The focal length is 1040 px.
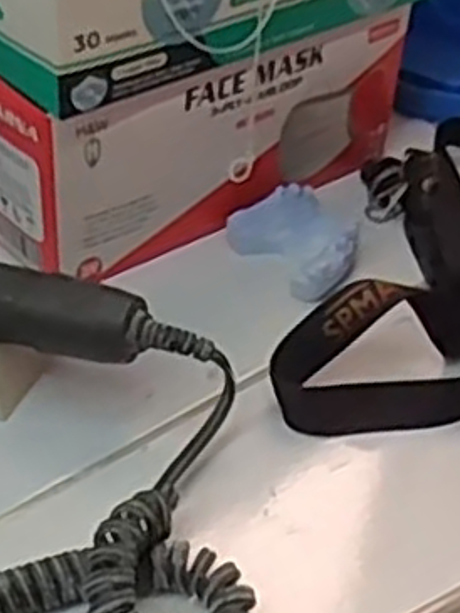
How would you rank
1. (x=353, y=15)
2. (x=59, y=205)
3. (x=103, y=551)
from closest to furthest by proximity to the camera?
1. (x=103, y=551)
2. (x=59, y=205)
3. (x=353, y=15)

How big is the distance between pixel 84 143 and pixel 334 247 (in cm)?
11.8

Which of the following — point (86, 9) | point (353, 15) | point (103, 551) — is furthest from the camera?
point (353, 15)

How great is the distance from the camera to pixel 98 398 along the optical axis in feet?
1.307

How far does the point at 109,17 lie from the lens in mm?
375

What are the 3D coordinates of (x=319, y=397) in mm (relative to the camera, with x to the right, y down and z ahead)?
(34, 34, 395)

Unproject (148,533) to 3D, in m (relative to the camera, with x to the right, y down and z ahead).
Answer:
(-0.026, 0.071, 0.325)

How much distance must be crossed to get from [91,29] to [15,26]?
0.093ft

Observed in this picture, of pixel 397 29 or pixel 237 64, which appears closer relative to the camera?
pixel 237 64

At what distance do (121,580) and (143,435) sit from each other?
0.084m

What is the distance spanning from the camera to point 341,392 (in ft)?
1.306

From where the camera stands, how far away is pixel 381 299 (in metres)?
0.395

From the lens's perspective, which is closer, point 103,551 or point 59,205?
point 103,551

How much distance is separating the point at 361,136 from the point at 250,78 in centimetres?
10.5

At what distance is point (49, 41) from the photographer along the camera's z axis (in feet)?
1.204

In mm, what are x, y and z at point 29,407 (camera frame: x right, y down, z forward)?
(-76, 38, 394)

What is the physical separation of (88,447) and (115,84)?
0.135 metres

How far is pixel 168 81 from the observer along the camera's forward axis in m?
0.410

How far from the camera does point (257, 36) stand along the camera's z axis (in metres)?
0.427

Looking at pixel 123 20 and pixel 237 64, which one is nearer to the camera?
pixel 123 20

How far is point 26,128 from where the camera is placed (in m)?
0.401

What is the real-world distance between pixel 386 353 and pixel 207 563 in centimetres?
13.1

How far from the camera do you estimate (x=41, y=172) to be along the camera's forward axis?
410 millimetres
